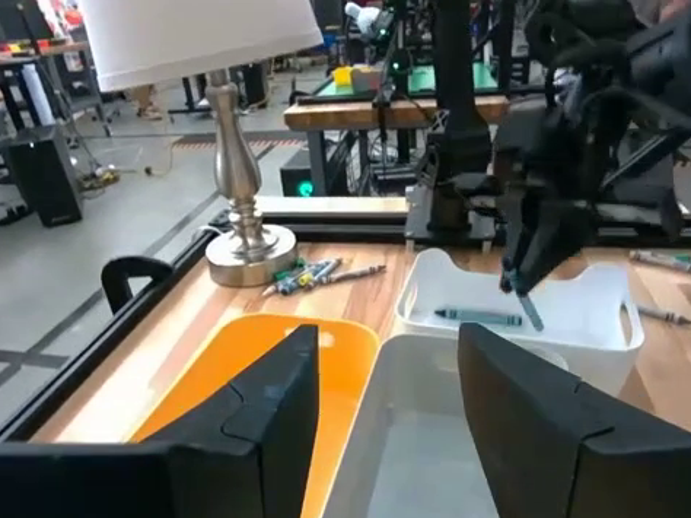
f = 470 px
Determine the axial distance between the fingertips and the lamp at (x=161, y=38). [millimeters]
382 mm

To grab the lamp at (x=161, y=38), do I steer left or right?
left

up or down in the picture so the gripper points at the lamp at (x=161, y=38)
up

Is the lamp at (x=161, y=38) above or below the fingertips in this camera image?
above

